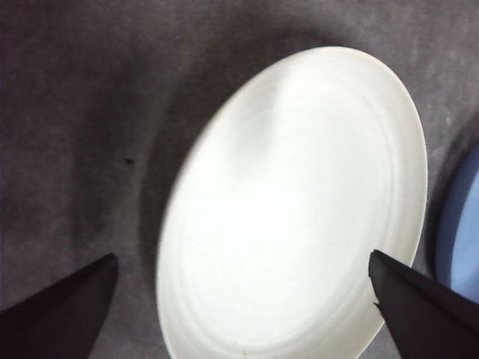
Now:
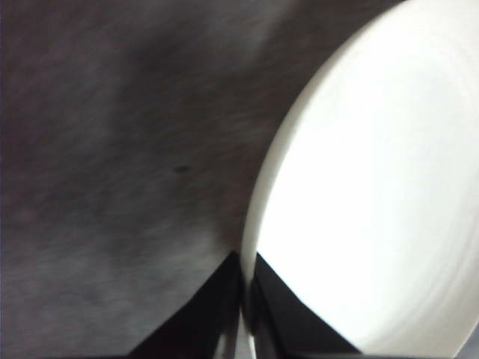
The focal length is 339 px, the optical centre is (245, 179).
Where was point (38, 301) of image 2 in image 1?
[3, 278]
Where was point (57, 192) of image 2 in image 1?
[19, 179]
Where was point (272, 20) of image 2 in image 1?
[199, 39]
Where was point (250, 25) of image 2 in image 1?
[181, 43]
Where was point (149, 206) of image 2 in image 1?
[101, 193]
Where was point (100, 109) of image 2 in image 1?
[56, 109]
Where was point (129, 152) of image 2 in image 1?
[82, 146]
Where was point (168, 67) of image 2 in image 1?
[113, 76]
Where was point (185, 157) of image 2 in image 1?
[132, 151]
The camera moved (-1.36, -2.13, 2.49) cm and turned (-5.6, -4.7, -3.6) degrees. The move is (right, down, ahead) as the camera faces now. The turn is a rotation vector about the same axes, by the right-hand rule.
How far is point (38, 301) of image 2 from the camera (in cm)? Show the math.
In image 1: (3, 278)
Lens distortion: small
With the camera's turn undone = (3, 278) rotated by (5.6, 4.7, 3.6) degrees = (43, 225)
Parallax in y = 225 - 301 = -76 px
Pixels from centre = 225 - 179 = 46 px
Depth = (focal length × move down - pixels from centre × move ahead) / parallax = (339 × (-2.13) - 46 × 2.49) / (-76) = (-722.07 - 114.54) / (-76) = -836.61 / (-76) = 11.0 cm
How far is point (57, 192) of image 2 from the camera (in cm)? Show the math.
In image 1: (19, 179)
Lens distortion: small
With the camera's turn undone = (19, 179) rotated by (5.6, 4.7, 3.6) degrees = (57, 134)
Parallax in y = 134 - 192 = -58 px
Pixels from centre = 134 - 179 = -45 px
Depth = (focal length × move down - pixels from centre × move ahead) / parallax = (339 × (-2.13) - (-45) × 2.49) / (-58) = (-722.07 - (-112.05)) / (-58) = -610.02 / (-58) = 10.5 cm
